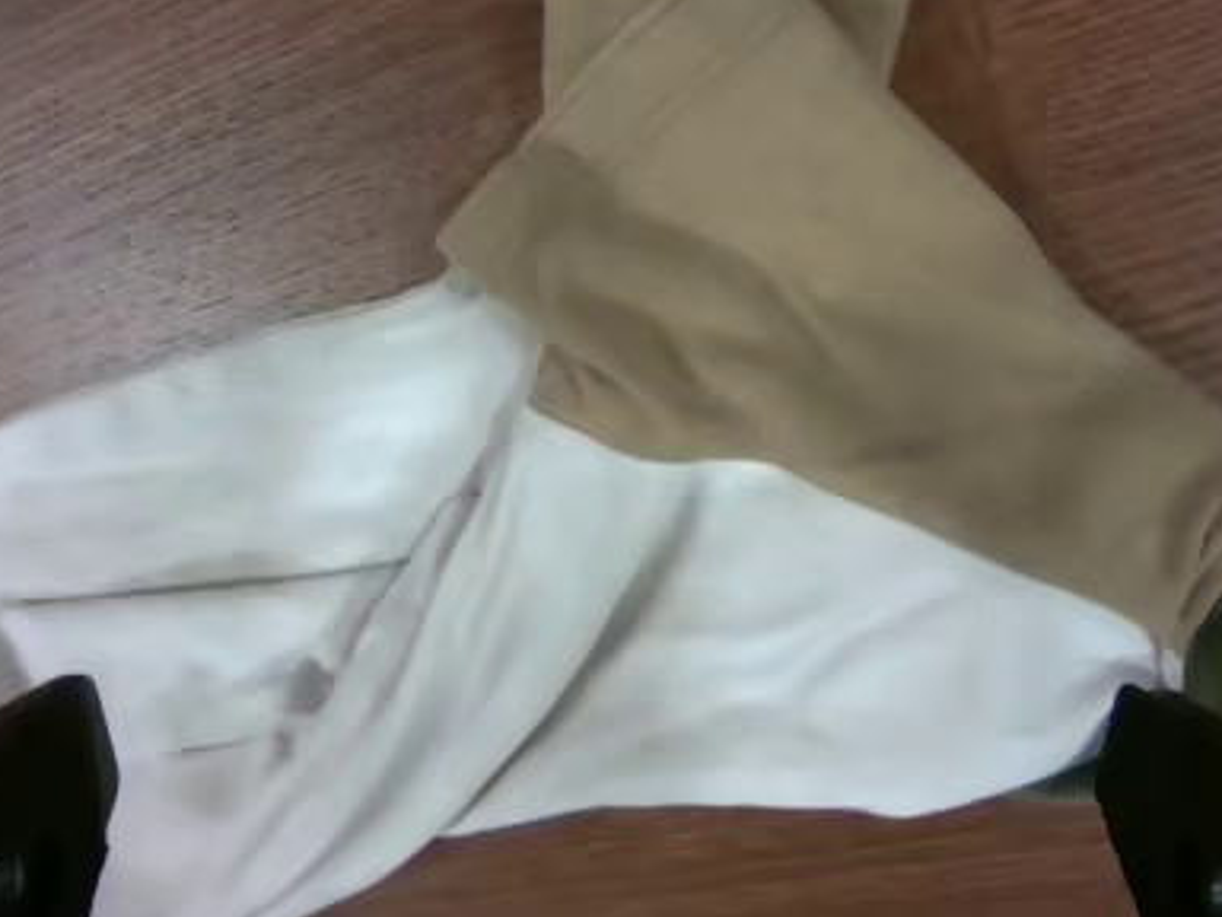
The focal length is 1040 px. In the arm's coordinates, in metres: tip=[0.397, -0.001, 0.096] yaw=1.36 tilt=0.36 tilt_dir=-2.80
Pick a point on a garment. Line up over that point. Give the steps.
Garment: pixel (472, 561)
Where the gripper would land: (737, 475)
Error right in the image ≈ -0.051 m
Error up in the image ≈ -0.020 m
Image right, in the arm's axes = (cos(yaw), sin(yaw)) = (cos(1.36), sin(1.36)) = (0.209, 0.978)
Image up, in the arm's axes = (-sin(yaw), cos(yaw)) = (-0.978, 0.209)
Move = error right * image right + error up * image up = -0.051 * (0.209, 0.978) + (-0.020) * (-0.978, 0.209) = (0.009, -0.054) m
New position = tip + move = (0.397, -0.001) + (0.009, -0.054) = (0.406, -0.055) m
Distance to move = sqrt(0.009^2 + (-0.054)^2) = 0.055 m
Lined up before moving (within 0.02 m)? 0.055 >= 0.02, so no
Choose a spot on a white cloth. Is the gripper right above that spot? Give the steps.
White cloth: pixel (431, 625)
Where the gripper would land: (737, 475)
Error right in the image ≈ -0.059 m
Error up in the image ≈ -0.033 m
Image right, in the arm's axes = (cos(yaw), sin(yaw)) = (cos(1.36), sin(1.36)) = (0.209, 0.978)
Image up, in the arm's axes = (-sin(yaw), cos(yaw)) = (-0.978, 0.209)
Move = error right * image right + error up * image up = -0.059 * (0.209, 0.978) + (-0.033) * (-0.978, 0.209) = (0.020, -0.065) m
New position = tip + move = (0.397, -0.001) + (0.020, -0.065) = (0.417, -0.066) m
Distance to move = sqrt(0.020^2 + (-0.065)^2) = 0.068 m
Lined up (within 0.02 m)? 0.068 >= 0.02, so no
